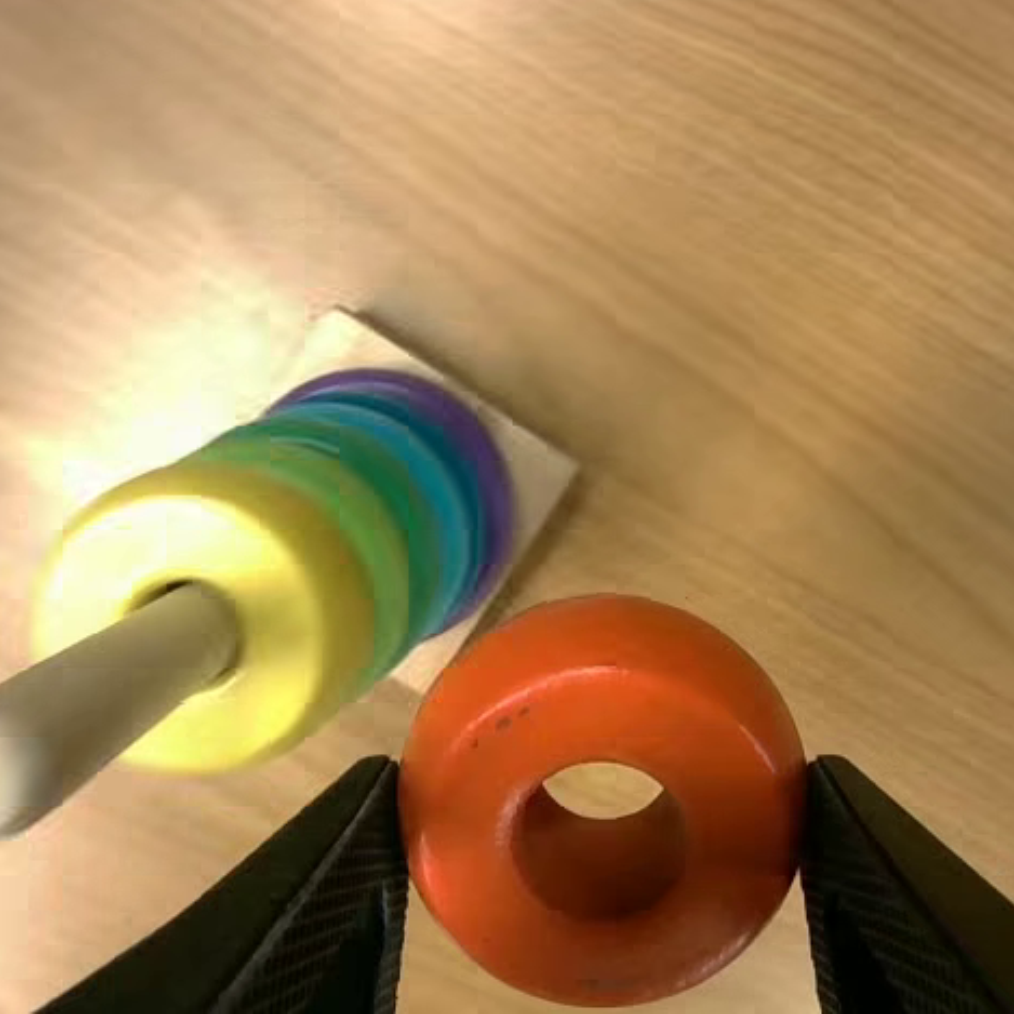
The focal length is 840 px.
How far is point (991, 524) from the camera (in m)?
0.27
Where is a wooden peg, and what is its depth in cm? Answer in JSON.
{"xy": [109, 673], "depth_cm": 10.1}
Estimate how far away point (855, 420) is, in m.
0.26
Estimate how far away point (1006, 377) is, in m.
0.26
